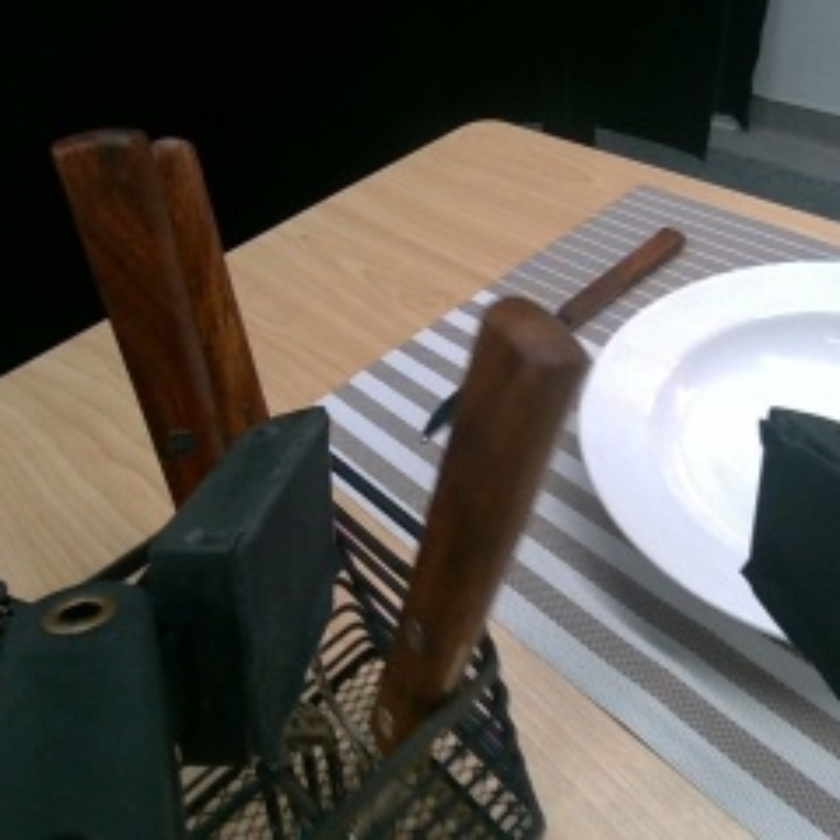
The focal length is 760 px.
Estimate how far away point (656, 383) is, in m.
0.333
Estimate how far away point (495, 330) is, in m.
0.101
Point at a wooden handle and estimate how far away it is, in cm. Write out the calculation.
Location: (481, 509)
Edges: (428, 513), (513, 545)
Apparent span = sqrt((513 - 428)**2 + (545 - 513)**2) = 91 px
Real span ~ 1.4 cm
Distance = focal length * real span / apparent span = 760 * 1.4 / 91 = 11.7 cm
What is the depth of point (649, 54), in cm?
139.9
